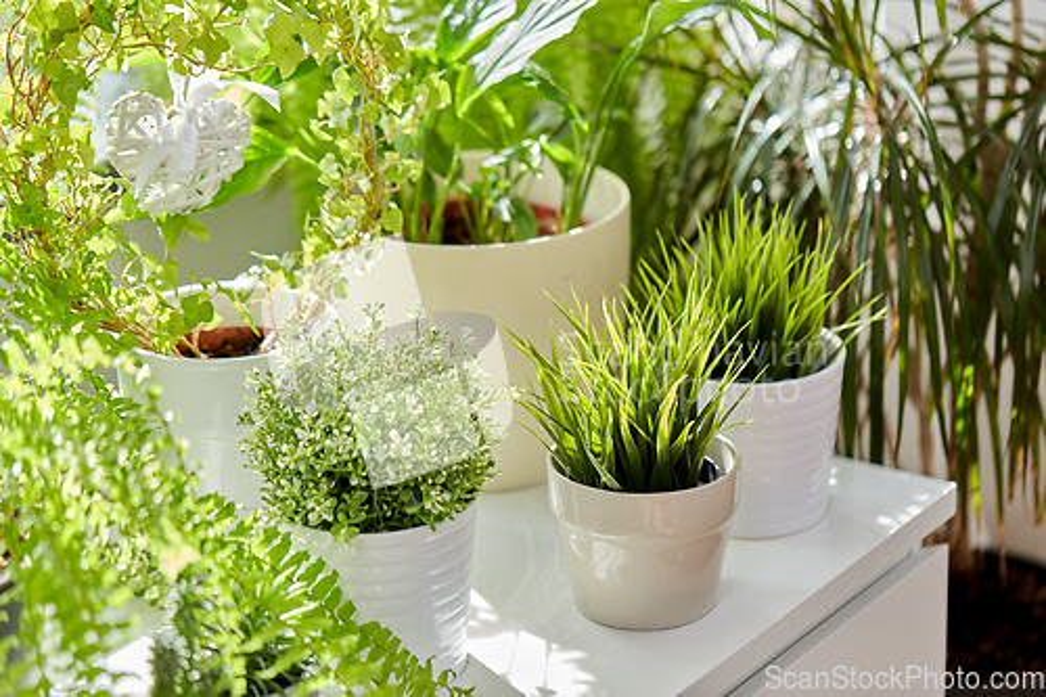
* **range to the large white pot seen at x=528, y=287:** 113 cm
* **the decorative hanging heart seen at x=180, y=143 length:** 11 cm
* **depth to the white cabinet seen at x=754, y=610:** 103 cm
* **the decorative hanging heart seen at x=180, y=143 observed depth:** 91 cm
